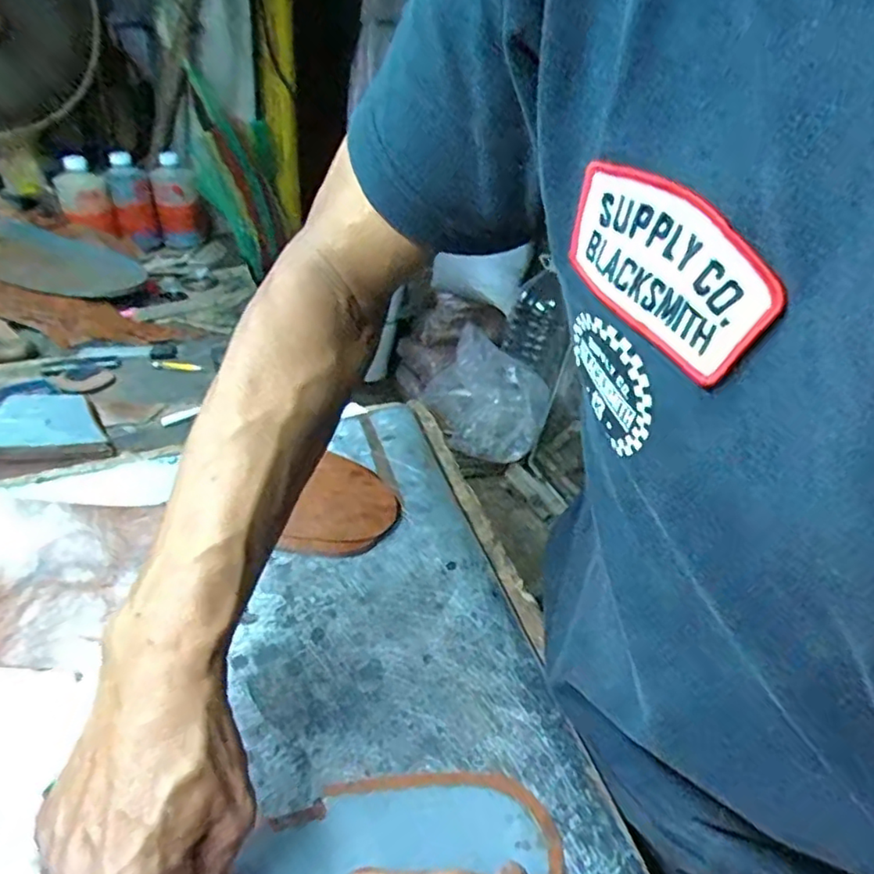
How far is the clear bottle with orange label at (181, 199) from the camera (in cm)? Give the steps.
Endpoints: (165, 151), (189, 248)
Actual size ≈ 17.7 cm
Apparent size = √((189 − 165)² + (248 − 151)²) = 100 px
Focal length ≈ 620 px
Depth = focal length × actual size ÷ apparent size = 620 × 17.7 ÷ 100 = 109.7 cm
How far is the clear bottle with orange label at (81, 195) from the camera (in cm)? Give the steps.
Endpoints: (72, 154), (99, 231)
Actual size ≈ 13.3 cm
Apparent size = √((99 − 72)² + (231 − 154)²) = 82 px
Depth = focal length × actual size ÷ apparent size = 620 × 13.3 ÷ 82 = 100.6 cm
